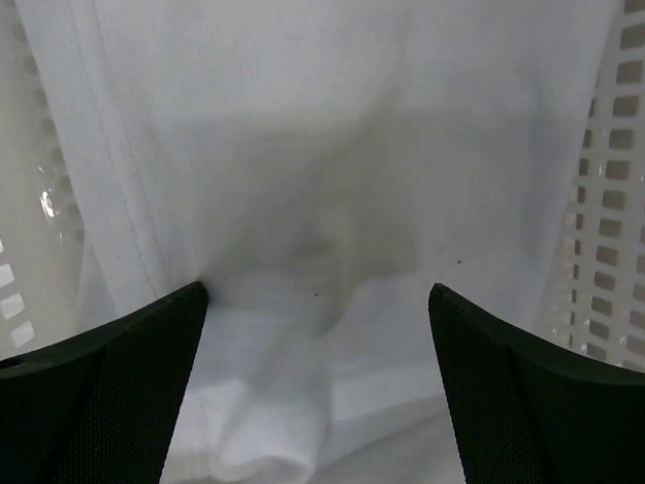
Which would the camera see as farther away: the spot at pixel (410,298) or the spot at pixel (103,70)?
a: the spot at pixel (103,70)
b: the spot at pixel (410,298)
b
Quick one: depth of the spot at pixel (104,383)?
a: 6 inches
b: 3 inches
b
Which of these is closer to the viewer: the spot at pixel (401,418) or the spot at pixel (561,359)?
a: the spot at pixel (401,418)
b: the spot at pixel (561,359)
b
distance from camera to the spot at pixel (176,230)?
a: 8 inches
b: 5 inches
b
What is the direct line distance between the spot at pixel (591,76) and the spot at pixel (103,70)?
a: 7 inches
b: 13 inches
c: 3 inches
a
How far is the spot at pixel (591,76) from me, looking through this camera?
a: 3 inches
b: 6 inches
b
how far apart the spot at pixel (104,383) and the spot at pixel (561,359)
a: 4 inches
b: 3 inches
a
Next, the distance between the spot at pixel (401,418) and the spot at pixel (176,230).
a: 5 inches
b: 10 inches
a
